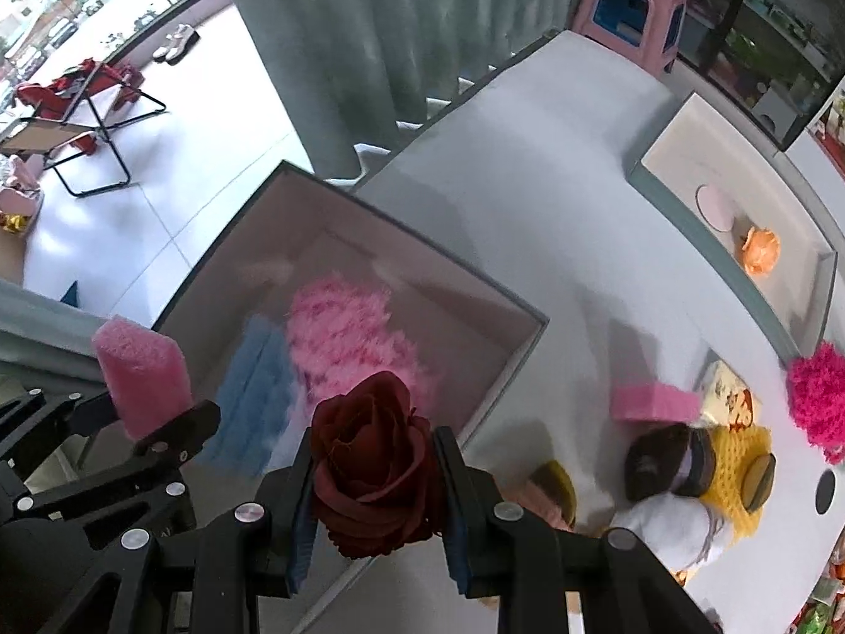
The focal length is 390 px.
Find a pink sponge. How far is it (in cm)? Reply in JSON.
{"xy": [142, 362], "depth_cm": 13.3}
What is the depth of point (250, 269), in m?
0.278
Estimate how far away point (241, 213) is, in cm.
23.5
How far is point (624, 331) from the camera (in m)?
0.267
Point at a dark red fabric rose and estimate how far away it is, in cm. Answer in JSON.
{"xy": [377, 479], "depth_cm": 9.3}
